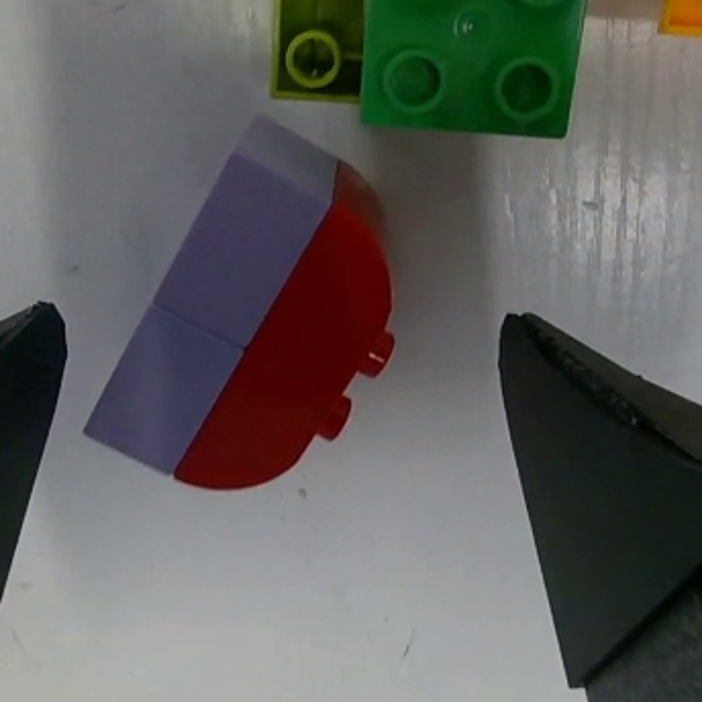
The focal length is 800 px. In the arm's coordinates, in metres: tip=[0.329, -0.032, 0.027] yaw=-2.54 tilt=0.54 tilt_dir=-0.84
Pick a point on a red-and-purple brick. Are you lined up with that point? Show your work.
Red-and-purple brick: at (243, 303)
Where the gripper would land: (279, 330)
Error right in the image ≈ -0.007 m
Error up in the image ≈ 0.008 m
Image right, in the arm's axes = (cos(yaw), sin(yaw)) = (cos(-2.54), sin(-2.54)) = (-0.824, -0.566)
Image up, in the arm's axes = (-sin(yaw), cos(yaw)) = (0.566, -0.824)
Move = error right × image right + error up × image up = -0.007 × (-0.824, -0.566) + 0.008 × (0.566, -0.824) = (0.010, -0.003) m
Target = tip + move = (0.329, -0.032) + (0.010, -0.003) = (0.339, -0.035) m
Length of the move = √(0.010² + (-0.003)²) = 0.010 m
Lined up (within 0.02 m)? 0.010 < 0.02, so yes
